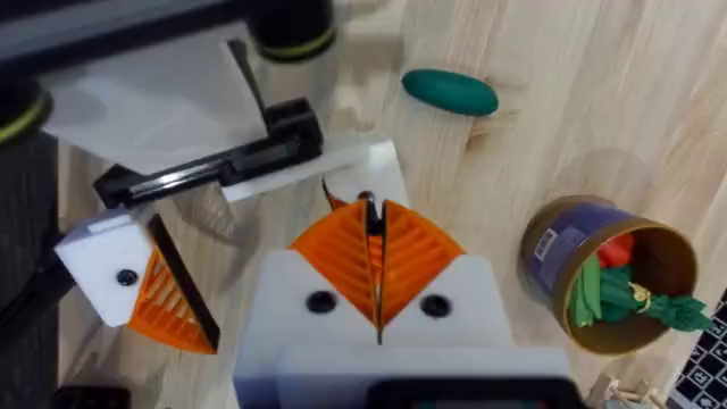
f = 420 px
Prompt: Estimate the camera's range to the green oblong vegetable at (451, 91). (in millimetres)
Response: 360 mm

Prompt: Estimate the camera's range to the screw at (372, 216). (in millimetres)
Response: 207 mm

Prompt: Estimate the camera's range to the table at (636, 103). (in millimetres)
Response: 428 mm

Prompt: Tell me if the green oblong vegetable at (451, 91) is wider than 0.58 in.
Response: yes

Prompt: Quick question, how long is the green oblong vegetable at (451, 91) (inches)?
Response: 3.5 in

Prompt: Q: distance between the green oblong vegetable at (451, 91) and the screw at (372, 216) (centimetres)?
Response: 19.7 cm

